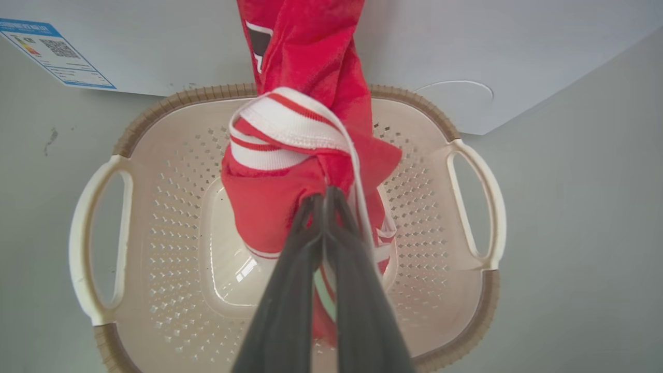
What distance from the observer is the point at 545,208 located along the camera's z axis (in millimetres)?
414

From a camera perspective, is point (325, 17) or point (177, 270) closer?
point (325, 17)

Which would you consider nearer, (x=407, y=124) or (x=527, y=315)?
(x=407, y=124)

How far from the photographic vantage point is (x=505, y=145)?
438mm

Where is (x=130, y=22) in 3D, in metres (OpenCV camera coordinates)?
(-0.179, -0.143, 0.220)

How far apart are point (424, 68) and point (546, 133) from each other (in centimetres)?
37.1

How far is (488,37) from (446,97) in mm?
92

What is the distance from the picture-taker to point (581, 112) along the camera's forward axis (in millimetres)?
492

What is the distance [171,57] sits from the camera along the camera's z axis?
26.3cm

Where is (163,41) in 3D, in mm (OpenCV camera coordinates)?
(-161, -135, 242)

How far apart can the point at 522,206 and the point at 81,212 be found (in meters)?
0.539

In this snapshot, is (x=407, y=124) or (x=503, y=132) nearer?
(x=407, y=124)

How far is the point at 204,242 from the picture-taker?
0.314 metres

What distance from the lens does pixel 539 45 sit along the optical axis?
22.0cm

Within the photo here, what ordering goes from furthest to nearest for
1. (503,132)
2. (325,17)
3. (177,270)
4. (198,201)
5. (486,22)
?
1. (503,132)
2. (198,201)
3. (177,270)
4. (486,22)
5. (325,17)

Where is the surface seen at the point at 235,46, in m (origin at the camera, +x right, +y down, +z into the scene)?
(-0.091, -0.130, 0.244)

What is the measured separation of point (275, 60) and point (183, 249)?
0.752 ft

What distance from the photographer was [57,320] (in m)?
0.277

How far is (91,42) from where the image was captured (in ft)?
0.806

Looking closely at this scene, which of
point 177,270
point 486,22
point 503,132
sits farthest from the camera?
point 503,132

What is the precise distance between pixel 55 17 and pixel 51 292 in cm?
30.3

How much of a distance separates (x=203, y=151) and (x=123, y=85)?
0.159 m

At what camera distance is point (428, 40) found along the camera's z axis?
0.223 meters
